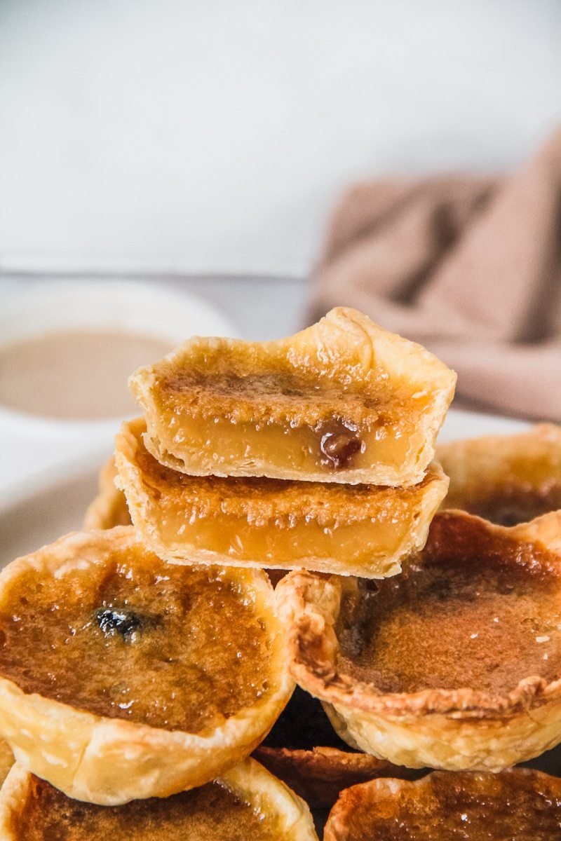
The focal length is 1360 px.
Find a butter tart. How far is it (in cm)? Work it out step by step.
Location: (274, 517)
Edge pixels: (127, 500), (426, 535)
Apparent span = √((426 − 127)² + (535 − 500)²) = 301 px
Actual span ≈ 6.8 cm
Depth = focal length × actual span / apparent span = 1360 × 6.8 / 301 = 30.7 cm
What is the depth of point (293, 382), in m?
0.33
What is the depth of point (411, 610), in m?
0.32
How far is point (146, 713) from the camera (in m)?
0.29
